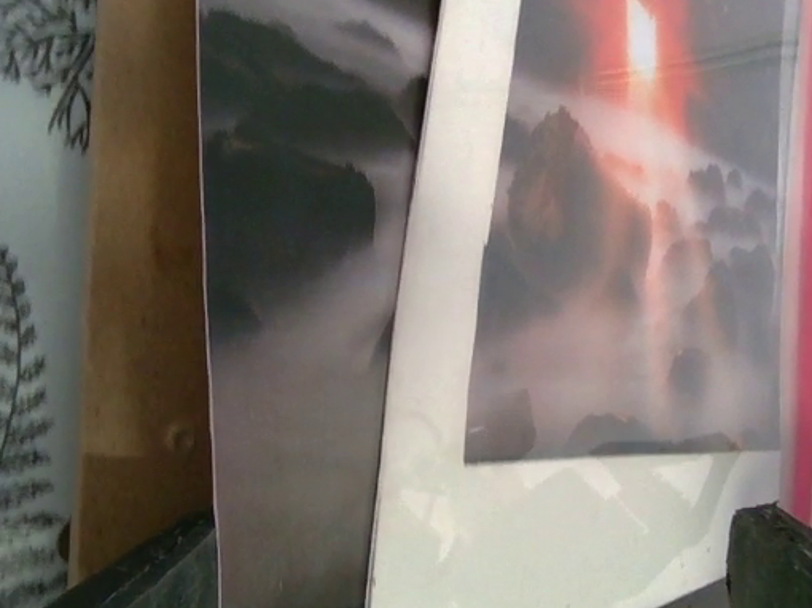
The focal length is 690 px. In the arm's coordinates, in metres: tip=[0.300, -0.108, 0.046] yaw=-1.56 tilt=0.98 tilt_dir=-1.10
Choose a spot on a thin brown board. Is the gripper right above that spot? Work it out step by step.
Thin brown board: pixel (144, 409)
Going straight down, the gripper lands at: (315, 496)
Offset right in the picture ≈ -0.028 m
Offset up in the picture ≈ 0.019 m
Picture right, in the arm's axes = (cos(yaw), sin(yaw)) = (cos(-1.56), sin(-1.56)) = (0.011, -1.000)
Picture up, in the arm's axes = (-sin(yaw), cos(yaw)) = (1.000, 0.011)
Move = offset right · picture right + offset up · picture up = -0.028 · (0.011, -1.000) + 0.019 · (1.000, 0.011) = (0.019, 0.028) m
Target = tip + move = (0.300, -0.108) + (0.019, 0.028) = (0.319, -0.080) m
Length of the move = √(0.019² + 0.028²) = 0.034 m
Lined up (within 0.02 m)? 0.034 ≥ 0.02, so no
